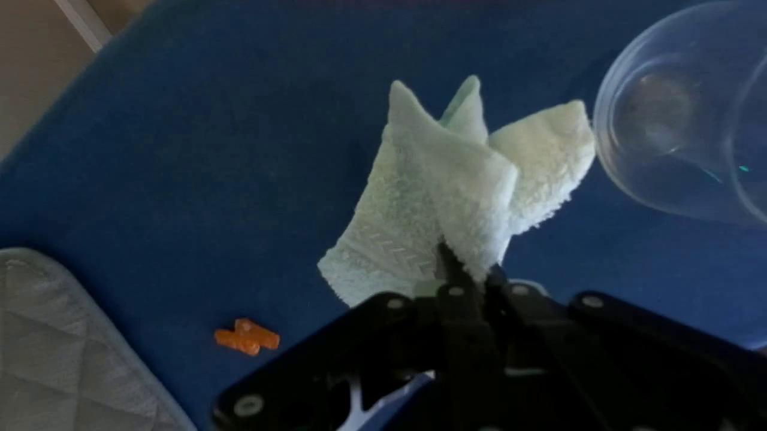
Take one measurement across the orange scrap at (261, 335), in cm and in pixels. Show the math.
Physical size ~ 3.1 cm
Edges: (235, 323), (279, 344)
Apparent size = sqrt((279 - 235)**2 + (344 - 323)**2) = 49 px
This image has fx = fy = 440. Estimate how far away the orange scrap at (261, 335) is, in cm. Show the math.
Depth = focal length * physical size / apparent size = 440 * 3.1 / 49 = 27.8 cm
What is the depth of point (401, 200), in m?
0.155
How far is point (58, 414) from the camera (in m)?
0.302
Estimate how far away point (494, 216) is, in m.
0.142
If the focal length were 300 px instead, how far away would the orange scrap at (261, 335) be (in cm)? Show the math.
Depth = focal length * physical size / apparent size = 300 * 3.1 / 49 = 19.0 cm
